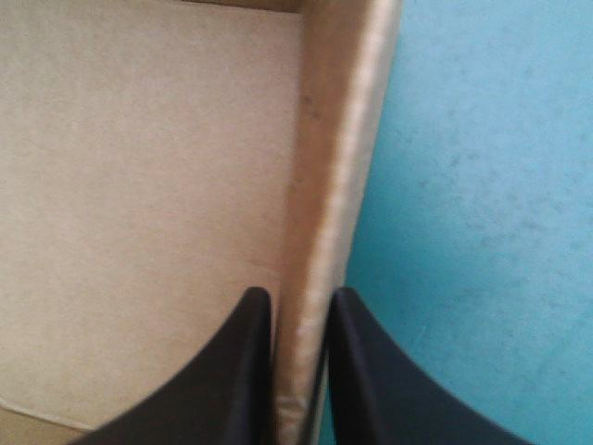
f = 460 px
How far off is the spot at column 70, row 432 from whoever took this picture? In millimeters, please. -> 187 millimeters from the camera.
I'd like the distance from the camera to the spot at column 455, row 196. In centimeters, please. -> Close to 16.0 centimeters.
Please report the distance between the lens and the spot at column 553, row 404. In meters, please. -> Close to 0.160 meters.
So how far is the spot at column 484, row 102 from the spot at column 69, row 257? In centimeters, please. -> I'd say 16.5 centimeters.
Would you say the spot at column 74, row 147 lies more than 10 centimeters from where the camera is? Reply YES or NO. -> YES.
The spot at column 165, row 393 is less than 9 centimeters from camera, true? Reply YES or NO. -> YES.
